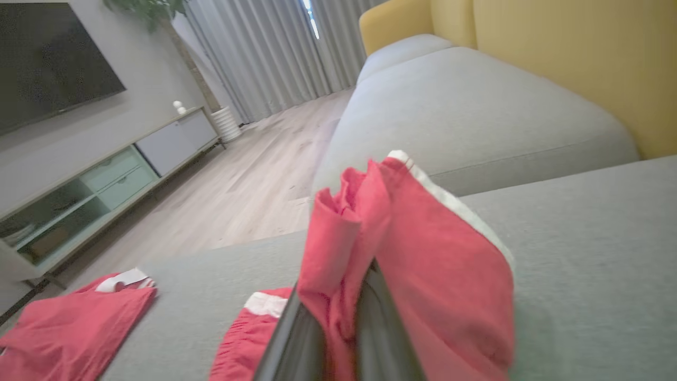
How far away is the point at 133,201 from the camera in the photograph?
6.149ft

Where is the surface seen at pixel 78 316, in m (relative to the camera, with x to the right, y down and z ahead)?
(-0.320, 0.128, 0.305)

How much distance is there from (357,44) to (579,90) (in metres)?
3.098

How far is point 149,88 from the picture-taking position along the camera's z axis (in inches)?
99.69

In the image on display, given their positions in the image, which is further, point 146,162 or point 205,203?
point 146,162

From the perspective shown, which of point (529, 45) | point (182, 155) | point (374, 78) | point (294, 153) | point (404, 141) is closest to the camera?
point (404, 141)

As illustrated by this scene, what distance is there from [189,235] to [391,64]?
1402mm

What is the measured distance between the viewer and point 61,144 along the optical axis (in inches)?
70.27

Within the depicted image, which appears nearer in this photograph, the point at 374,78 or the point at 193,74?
the point at 374,78

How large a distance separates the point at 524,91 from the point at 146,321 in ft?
2.417

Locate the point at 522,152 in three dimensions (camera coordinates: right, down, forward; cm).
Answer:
(27.9, -9.0, 38.8)

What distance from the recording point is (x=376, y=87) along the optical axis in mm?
972

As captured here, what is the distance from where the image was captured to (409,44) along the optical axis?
1749 millimetres

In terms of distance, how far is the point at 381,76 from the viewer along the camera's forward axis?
3.612ft

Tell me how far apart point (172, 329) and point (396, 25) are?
8.644 ft

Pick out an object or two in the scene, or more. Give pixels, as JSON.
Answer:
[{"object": "red cloth", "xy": [423, 264]}]

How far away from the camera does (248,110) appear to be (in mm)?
3691

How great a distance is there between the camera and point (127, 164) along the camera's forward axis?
1897mm
